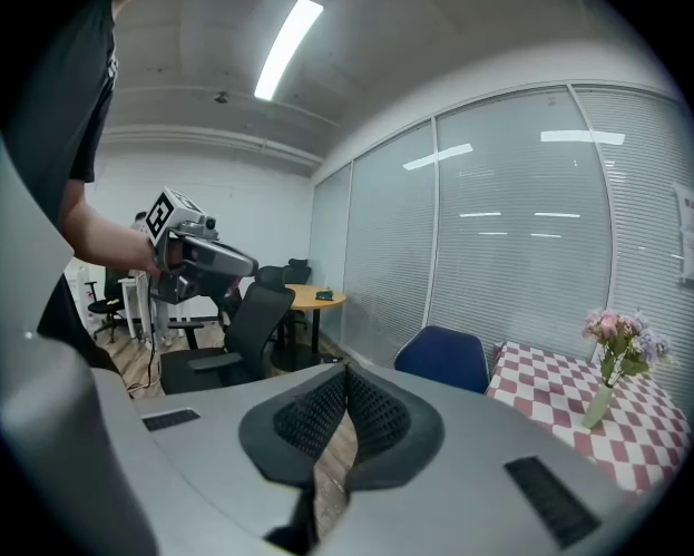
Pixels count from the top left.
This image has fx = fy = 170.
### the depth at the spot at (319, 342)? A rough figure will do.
2.2m

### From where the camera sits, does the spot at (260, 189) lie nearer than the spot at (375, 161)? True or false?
false

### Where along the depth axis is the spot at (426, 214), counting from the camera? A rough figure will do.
1.2m

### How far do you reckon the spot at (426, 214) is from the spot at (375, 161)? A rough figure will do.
0.9m

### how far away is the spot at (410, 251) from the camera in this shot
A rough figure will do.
1.3m

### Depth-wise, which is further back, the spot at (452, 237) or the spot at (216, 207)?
the spot at (216, 207)

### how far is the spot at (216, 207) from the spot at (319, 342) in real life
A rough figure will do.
2.5m

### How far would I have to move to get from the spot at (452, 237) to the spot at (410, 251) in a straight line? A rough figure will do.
0.4m

